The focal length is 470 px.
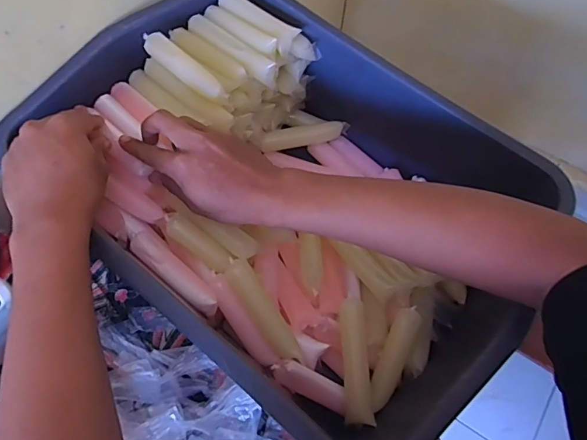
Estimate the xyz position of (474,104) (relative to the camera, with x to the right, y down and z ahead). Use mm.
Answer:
(426, -270, 1089)

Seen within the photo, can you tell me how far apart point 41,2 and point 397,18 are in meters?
0.780

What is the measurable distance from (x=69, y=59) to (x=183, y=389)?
0.362 m

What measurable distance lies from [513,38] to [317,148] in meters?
0.575

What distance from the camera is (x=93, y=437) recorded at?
313 mm

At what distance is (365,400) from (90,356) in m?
0.252

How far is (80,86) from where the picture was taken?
1.629 ft

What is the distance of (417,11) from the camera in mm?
992

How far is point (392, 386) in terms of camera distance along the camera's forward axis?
462 mm

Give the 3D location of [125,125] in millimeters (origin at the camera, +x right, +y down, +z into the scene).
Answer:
(-177, -100, 498)

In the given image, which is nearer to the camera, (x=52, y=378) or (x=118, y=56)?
(x=52, y=378)

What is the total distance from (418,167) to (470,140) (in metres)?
0.076

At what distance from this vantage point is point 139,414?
1.516 feet

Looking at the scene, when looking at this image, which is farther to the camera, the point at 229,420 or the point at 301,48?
the point at 301,48

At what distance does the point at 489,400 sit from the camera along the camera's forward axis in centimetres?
110.4

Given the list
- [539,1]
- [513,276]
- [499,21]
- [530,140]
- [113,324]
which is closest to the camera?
[513,276]

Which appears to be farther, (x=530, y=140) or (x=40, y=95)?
(x=530, y=140)

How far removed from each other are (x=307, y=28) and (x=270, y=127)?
0.411 ft

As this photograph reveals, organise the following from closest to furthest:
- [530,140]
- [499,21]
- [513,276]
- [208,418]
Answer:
1. [513,276]
2. [208,418]
3. [499,21]
4. [530,140]

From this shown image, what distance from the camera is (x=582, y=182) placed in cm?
100.4

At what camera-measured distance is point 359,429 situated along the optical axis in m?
0.454

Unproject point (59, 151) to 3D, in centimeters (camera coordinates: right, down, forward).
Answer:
(-19.3, -5.7, 39.1)

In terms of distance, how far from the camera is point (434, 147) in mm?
529
